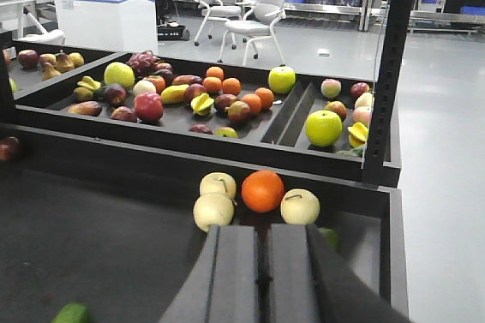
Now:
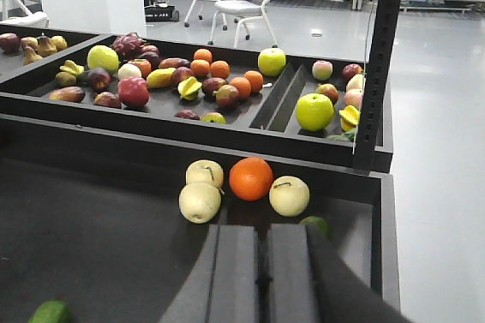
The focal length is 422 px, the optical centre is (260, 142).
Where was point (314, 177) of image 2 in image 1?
[324, 191]
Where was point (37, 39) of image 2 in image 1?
[55, 56]
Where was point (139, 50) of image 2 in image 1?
[153, 67]
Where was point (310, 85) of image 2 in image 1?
[319, 102]
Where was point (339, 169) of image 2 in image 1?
[348, 183]
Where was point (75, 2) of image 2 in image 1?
[90, 20]
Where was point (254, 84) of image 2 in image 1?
[264, 101]
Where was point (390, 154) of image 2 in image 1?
[398, 170]
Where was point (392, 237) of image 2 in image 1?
[401, 249]
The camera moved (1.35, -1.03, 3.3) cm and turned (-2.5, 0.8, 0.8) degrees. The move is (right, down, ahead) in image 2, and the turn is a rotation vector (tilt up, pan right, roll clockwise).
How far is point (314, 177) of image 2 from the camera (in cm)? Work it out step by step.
Match in image 1: (324, 191)
Lens distortion: small
Corrected for the turn = (324, 191) rotated by (2.5, -0.8, -0.8) degrees = (318, 171)
Shift in y = 171 - 177 = -6 px, too small to triangulate
Depth by eye ≈ 92.6 cm
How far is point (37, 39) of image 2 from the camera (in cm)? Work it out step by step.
Match in image 1: (55, 56)
Lens distortion: small
Corrected for the turn = (55, 56) rotated by (2.5, -0.8, -0.8) degrees = (44, 39)
Shift in x = 44 - 37 = 7 px, too small to triangulate
Depth by eye ≈ 171.3 cm
